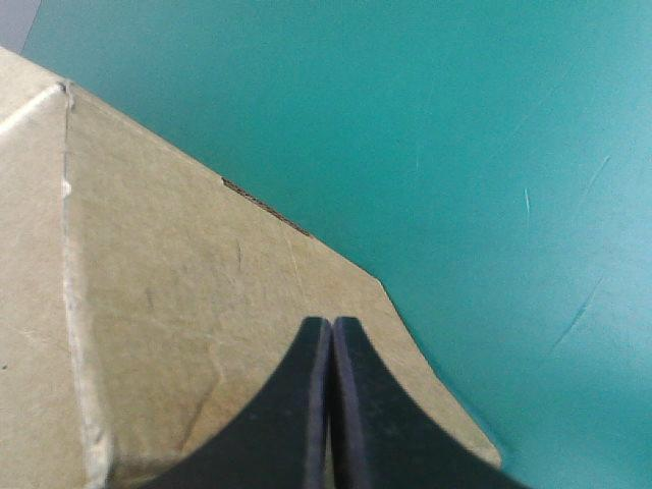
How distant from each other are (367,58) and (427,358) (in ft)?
0.612

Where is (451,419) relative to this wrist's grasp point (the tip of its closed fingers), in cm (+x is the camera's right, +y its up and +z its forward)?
(5.2, -5.1, 9.1)

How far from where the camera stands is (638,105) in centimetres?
21.5

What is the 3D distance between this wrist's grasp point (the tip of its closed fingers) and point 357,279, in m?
0.123

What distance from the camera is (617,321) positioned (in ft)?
0.660

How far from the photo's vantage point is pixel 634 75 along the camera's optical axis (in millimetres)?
219

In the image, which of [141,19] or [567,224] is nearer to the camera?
[567,224]

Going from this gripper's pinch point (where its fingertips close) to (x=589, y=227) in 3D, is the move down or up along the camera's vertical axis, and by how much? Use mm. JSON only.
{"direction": "up", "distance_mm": 29}

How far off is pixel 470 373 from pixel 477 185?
90 millimetres

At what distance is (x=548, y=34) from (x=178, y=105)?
0.314 meters

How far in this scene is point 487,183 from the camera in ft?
0.818

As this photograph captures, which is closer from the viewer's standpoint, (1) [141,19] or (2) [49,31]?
(1) [141,19]

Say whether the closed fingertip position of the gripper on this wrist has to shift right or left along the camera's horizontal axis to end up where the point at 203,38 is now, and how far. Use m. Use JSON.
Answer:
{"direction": "left", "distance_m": 0.109}

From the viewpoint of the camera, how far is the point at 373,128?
303mm

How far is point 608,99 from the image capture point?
0.732ft

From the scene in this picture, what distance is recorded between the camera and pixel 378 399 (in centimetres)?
8.3

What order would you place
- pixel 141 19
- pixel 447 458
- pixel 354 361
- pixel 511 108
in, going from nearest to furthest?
pixel 447 458, pixel 354 361, pixel 511 108, pixel 141 19

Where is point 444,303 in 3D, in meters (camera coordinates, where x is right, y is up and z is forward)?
(0.059, -0.041, 0.249)

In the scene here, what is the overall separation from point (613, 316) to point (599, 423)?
0.042 meters

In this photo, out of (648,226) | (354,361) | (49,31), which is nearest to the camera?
(354,361)

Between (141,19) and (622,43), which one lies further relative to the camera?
(141,19)

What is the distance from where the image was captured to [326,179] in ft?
1.042

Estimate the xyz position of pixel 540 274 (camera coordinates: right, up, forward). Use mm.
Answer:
(95, -24, 224)

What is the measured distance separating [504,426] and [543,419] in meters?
0.017

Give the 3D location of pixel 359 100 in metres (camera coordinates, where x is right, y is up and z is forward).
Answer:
(0.021, 0.076, 0.316)

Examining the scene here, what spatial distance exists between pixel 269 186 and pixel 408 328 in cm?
14.6

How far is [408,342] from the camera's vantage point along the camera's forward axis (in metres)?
0.243
